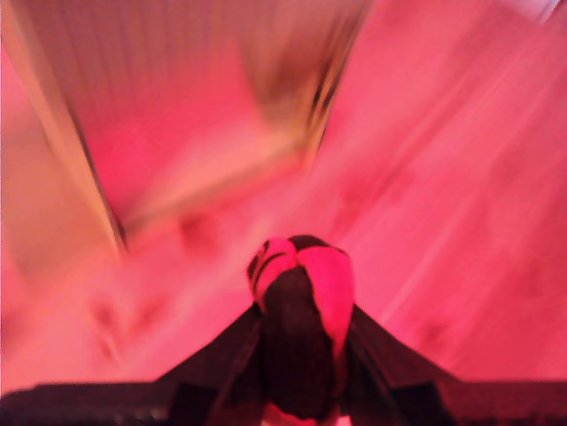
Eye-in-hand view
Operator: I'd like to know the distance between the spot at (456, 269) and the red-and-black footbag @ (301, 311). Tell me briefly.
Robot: Roughly 23.2 centimeters in a straight line.
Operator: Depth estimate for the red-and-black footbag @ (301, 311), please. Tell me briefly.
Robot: It's roughly 9.1 centimeters from the lens.
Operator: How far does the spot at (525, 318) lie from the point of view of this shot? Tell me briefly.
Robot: I'd say 27.6 centimeters.
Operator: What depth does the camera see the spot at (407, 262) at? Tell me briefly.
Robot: It's 28.8 centimeters away.
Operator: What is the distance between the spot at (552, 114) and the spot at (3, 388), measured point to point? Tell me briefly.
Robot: Around 49.5 centimeters.
